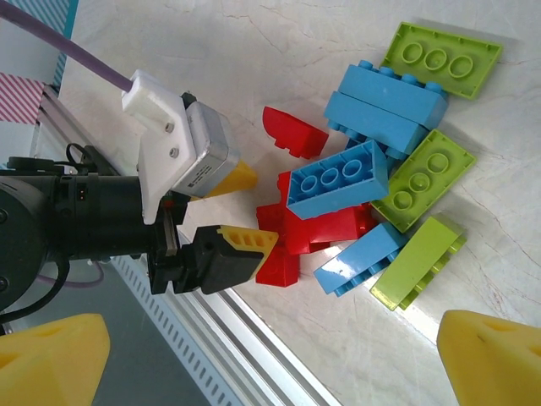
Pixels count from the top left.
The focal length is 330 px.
Is the red lego located at (293, 134) positioned more than 40 mm off the gripper's forward line of sight?
Answer: no
which way should the gripper go, right or left, to line up with the lime green lego located at (453, 61)?
Answer: right
If the robot picked up the small green brick located at (438, 238), would it need to carry it left or right to reach the red lego located at (293, 134)?
Answer: left
Relative to the photo, should the lime green lego located at (453, 61) be pushed down or up so it arrives at the red lego located at (293, 134)?
Answer: down
Would the gripper's fingertips be short of the lime green lego located at (453, 61) after a 200 mm push forward?
Answer: no
The red lego located at (293, 134) is the goal: which vertical direction on screen gets the small green brick located at (438, 238) there?
Answer: up
